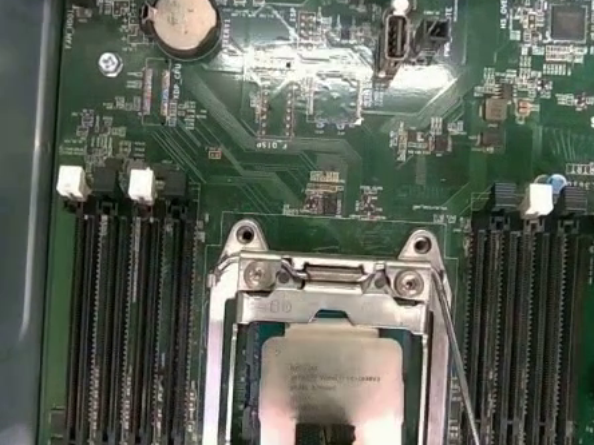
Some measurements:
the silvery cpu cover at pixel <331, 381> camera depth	6.2 inches
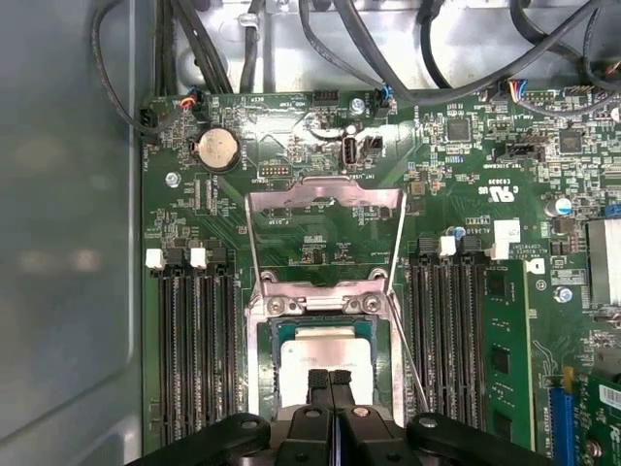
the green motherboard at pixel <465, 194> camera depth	7.7 inches
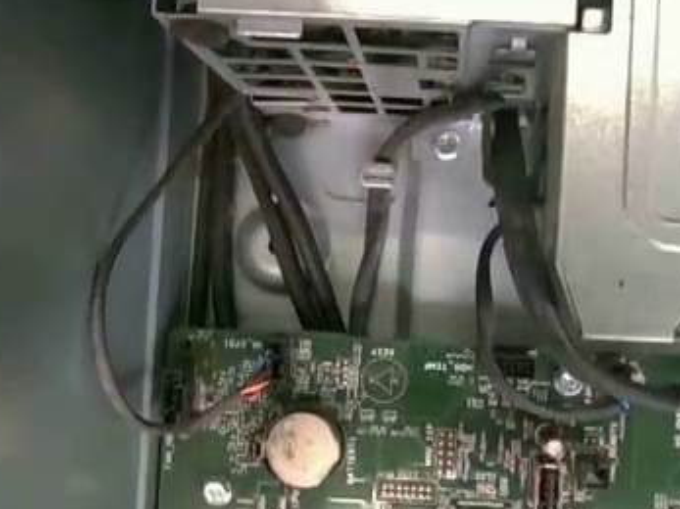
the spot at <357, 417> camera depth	8.4 inches
